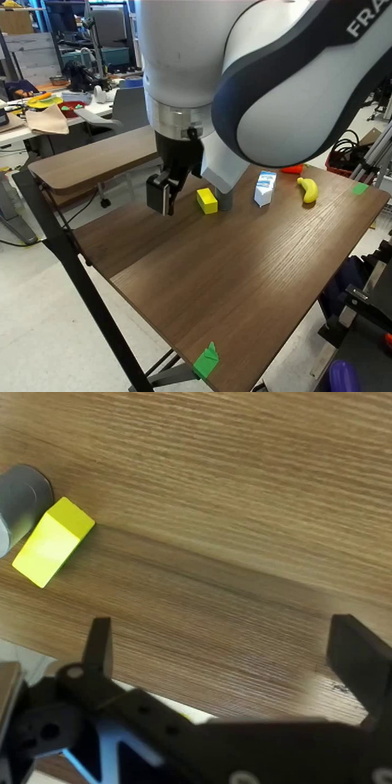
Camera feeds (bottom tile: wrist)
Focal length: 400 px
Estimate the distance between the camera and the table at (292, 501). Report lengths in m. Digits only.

0.243

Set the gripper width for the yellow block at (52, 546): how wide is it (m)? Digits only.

0.030

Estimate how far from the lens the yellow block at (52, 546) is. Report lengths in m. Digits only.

0.273

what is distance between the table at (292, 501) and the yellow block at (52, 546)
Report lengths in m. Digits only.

0.158

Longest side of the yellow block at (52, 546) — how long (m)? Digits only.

0.064

